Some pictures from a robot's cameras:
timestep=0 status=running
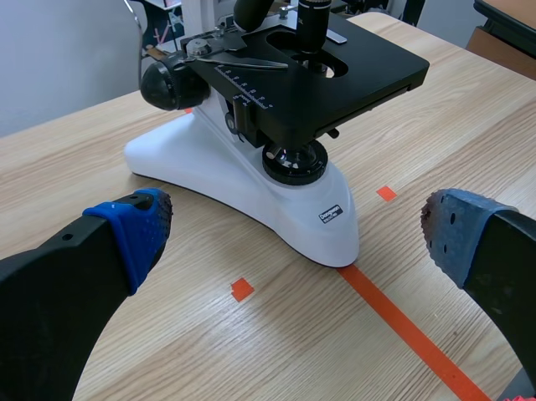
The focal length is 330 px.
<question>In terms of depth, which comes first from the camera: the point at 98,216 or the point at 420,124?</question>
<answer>point at 98,216</answer>
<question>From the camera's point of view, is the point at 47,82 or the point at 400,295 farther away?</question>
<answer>point at 47,82</answer>
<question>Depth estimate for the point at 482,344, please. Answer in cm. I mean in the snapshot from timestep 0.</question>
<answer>29.6</answer>
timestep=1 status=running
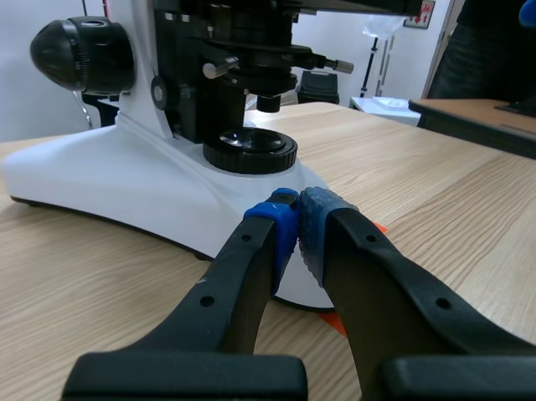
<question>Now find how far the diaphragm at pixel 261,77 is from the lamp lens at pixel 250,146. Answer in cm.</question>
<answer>4.2</answer>
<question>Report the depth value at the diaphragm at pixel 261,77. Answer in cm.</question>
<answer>19.1</answer>
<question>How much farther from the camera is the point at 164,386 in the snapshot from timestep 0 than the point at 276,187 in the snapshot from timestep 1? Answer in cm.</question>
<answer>6.7</answer>
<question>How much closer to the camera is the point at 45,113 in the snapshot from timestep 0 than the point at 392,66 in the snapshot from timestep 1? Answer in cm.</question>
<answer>147.3</answer>
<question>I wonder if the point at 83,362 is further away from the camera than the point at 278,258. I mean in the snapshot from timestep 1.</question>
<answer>No.</answer>
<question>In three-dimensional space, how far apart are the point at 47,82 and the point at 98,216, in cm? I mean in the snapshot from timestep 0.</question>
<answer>145.2</answer>
